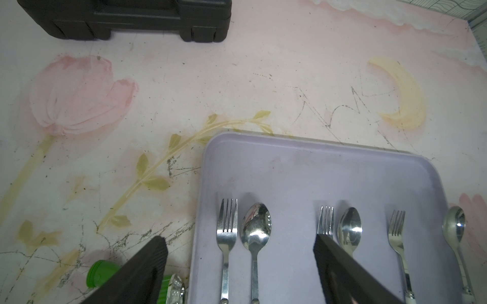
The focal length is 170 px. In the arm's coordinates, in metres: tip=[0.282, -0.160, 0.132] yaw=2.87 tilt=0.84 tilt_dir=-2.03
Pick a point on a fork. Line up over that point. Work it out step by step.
Fork: pixel (227, 224)
Spot straight below the gripper: (221, 229)
Offset right in the image ≈ 0.007 m
Offset up in the image ≈ 0.005 m
Image right, in the arm's axes = (cos(yaw), sin(yaw)) = (cos(2.87), sin(2.87)) = (-0.963, 0.268)
Image up, in the arm's axes = (-sin(yaw), cos(yaw)) = (-0.268, -0.963)
Move = offset right · image right + offset up · image up = 0.007 · (-0.963, 0.268) + 0.005 · (-0.268, -0.963) = (-0.008, -0.003) m
New position = tip + move = (0.282, -0.160) + (-0.008, -0.003) = (0.274, -0.163) m
Length of the move = √((-0.008)² + (-0.003)²) = 0.009 m
Lined up before moving (within 0.02 m)? 0.009 < 0.02, so yes
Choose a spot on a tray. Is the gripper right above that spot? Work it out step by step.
Tray: pixel (296, 175)
Spot straight below the gripper: (221, 229)
Offset right in the image ≈ 0.104 m
Offset up in the image ≈ 0.063 m
Image right, in the arm's axes = (cos(yaw), sin(yaw)) = (cos(2.87), sin(2.87)) = (-0.963, 0.268)
Image up, in the arm's axes = (-sin(yaw), cos(yaw)) = (-0.268, -0.963)
Move = offset right · image right + offset up · image up = 0.104 · (-0.963, 0.268) + 0.063 · (-0.268, -0.963) = (-0.117, -0.033) m
New position = tip + move = (0.282, -0.160) + (-0.117, -0.033) = (0.165, -0.193) m
Length of the move = √((-0.117)² + (-0.033)²) = 0.122 m
Lined up (within 0.02 m)? 0.122 ≥ 0.02, so no
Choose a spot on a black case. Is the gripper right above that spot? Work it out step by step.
Black case: pixel (70, 19)
Spot straight below the gripper: (221, 229)
Offset right in the image ≈ -0.188 m
Offset up in the image ≈ 0.213 m
Image right, in the arm's axes = (cos(yaw), sin(yaw)) = (cos(2.87), sin(2.87)) = (-0.963, 0.268)
Image up, in the arm's axes = (-sin(yaw), cos(yaw)) = (-0.268, -0.963)
Move = offset right · image right + offset up · image up = -0.188 · (-0.963, 0.268) + 0.213 · (-0.268, -0.963) = (0.124, -0.256) m
New position = tip + move = (0.282, -0.160) + (0.124, -0.256) = (0.406, -0.416) m
Length of the move = √(0.124² + (-0.256)²) = 0.284 m
Lined up (within 0.02 m)? 0.284 ≥ 0.02, so no
